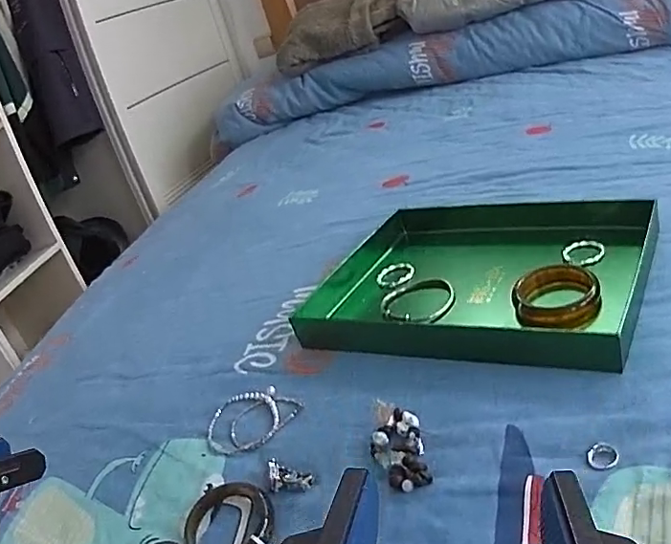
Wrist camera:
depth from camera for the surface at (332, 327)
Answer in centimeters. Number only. 51.8
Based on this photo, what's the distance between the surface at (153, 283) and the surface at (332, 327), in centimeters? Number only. 49.3
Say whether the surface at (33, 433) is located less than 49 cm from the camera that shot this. No.
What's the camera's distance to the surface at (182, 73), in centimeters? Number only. 194.8
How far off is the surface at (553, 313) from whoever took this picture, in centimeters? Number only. 44.1
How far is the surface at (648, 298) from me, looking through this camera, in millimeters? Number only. 432
